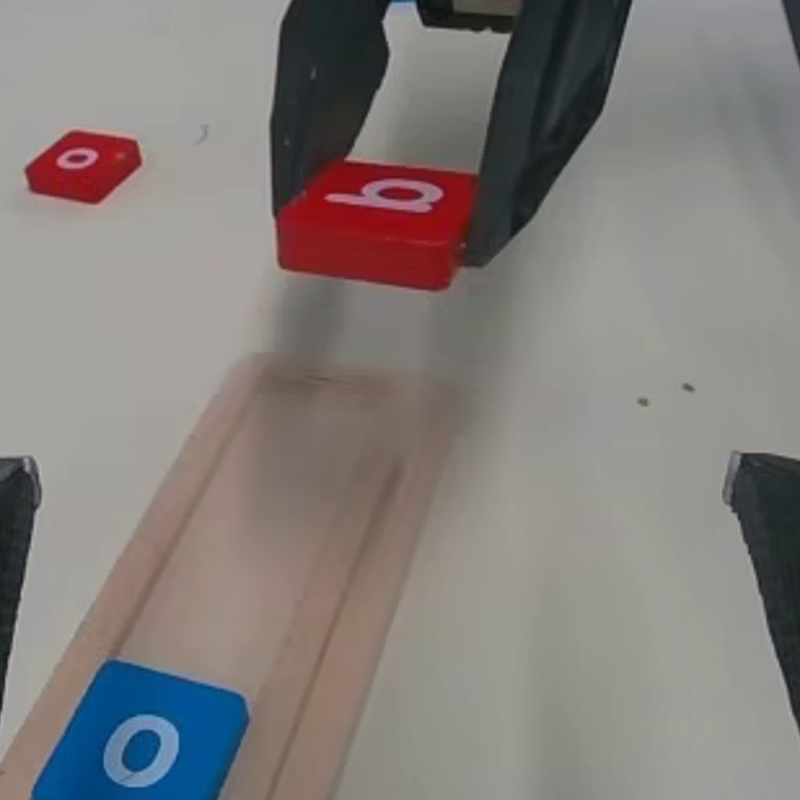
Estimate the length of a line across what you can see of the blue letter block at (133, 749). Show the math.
Real size ≈ 3.2 cm
Endpoints: (72, 724), (220, 785)
Size in pixels = sqrt((220 - 72)^2 + (785 - 724)^2) = 160 px
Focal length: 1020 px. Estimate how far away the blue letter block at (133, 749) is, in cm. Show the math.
Depth = focal length * real size / size in pixels = 1020 * 3.2 / 160 = 20.4 cm
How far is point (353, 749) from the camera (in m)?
0.203
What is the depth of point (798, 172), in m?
0.346
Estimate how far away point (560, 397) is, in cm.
27.3
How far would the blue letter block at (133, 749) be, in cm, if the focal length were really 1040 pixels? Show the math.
Depth = focal length * real size / size in pixels = 1040 * 3.2 / 160 = 20.8 cm
